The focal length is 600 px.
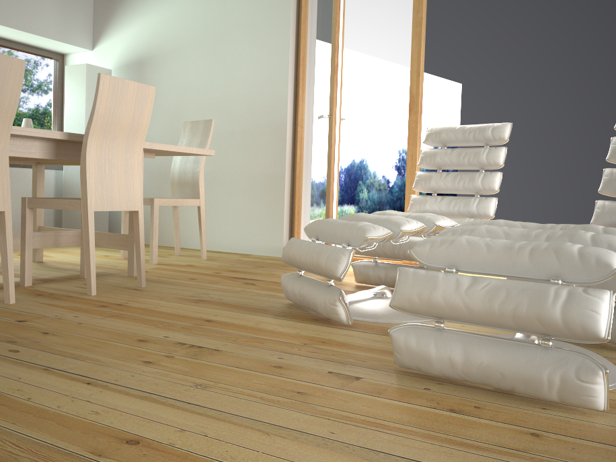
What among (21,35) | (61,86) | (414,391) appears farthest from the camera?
(61,86)

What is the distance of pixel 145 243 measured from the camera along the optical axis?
535 centimetres

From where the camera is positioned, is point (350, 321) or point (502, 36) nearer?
point (350, 321)

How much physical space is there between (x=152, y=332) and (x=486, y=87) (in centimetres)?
290

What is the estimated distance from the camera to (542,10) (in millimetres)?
3798

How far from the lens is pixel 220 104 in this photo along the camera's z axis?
4886mm

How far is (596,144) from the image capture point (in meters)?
3.68

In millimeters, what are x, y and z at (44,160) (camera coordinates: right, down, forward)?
(-1411, -378, 3172)

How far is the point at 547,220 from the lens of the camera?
12.6 ft

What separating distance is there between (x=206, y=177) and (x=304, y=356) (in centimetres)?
335

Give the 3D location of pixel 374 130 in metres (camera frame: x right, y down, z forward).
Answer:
(2.89, -4.33, 25.63)

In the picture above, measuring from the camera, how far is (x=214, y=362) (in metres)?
1.76

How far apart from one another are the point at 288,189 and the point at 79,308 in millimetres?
2431

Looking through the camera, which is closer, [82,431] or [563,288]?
[82,431]

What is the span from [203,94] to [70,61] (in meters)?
1.70

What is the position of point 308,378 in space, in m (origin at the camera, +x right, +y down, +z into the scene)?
(0.00, 0.40, 1.64)

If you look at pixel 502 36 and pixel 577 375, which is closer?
pixel 577 375

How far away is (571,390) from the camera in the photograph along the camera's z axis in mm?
1414

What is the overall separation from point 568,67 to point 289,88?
6.49 feet

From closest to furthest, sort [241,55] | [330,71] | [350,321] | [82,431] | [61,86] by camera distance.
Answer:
[82,431], [350,321], [330,71], [241,55], [61,86]

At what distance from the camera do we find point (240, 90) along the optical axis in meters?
4.79

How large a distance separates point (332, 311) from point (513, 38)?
2588 mm

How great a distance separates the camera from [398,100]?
26715 millimetres
